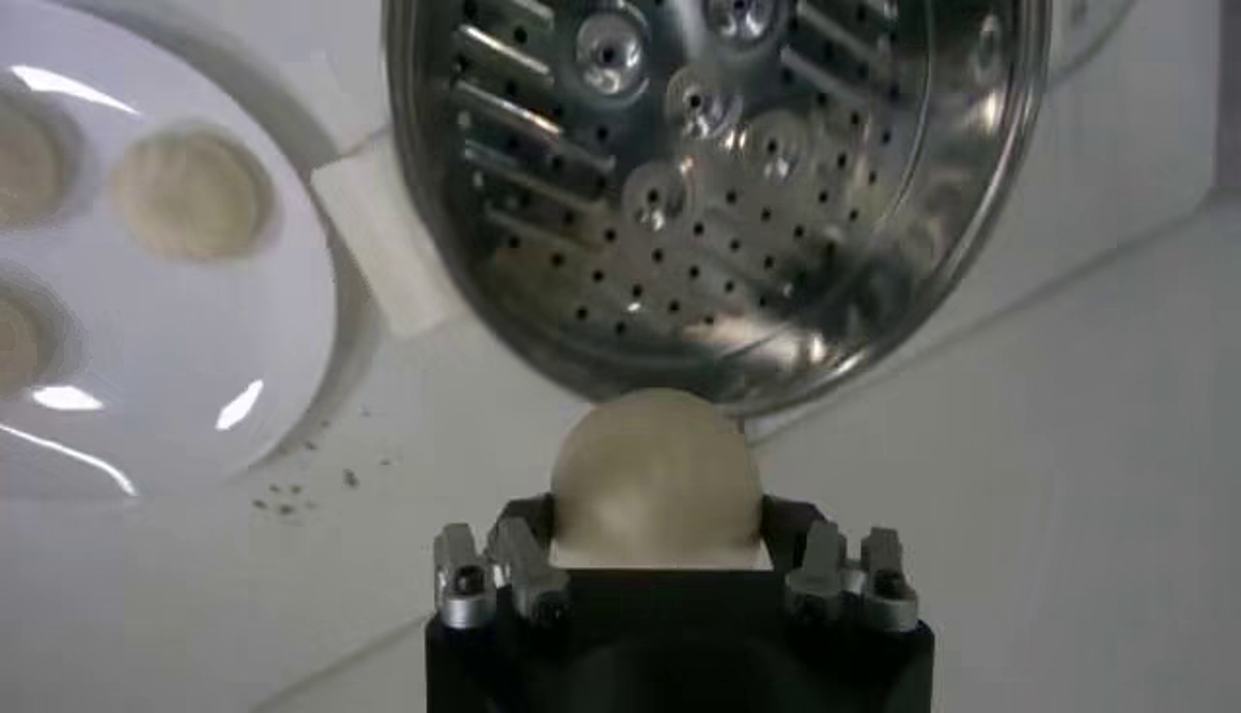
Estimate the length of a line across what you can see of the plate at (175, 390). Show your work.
True span ≈ 30.0 cm
Edge pixels: (167, 53), (167, 493)
Span in the image = 493 - 53 = 440 px
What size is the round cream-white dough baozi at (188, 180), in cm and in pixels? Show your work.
True span ≈ 7.6 cm
Edge pixels: (188, 132), (188, 258)
Span in the image = 258 - 132 = 126 px
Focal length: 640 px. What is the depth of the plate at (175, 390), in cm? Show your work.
Distance = focal length × true span / span in the image = 640 × 30.0 / 440 = 43.6 cm
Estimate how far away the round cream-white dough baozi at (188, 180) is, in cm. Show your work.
Distance = focal length × true span / span in the image = 640 × 7.6 / 126 = 38.6 cm
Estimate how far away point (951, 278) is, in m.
0.33
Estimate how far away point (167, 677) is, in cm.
53.5
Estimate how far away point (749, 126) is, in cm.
34.5
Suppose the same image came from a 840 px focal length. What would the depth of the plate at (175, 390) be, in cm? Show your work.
Distance = focal length × true span / span in the image = 840 × 30.0 / 440 = 57.3 cm
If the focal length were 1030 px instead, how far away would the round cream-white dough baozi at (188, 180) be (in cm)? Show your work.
Distance = focal length × true span / span in the image = 1030 × 7.6 / 126 = 62.1 cm
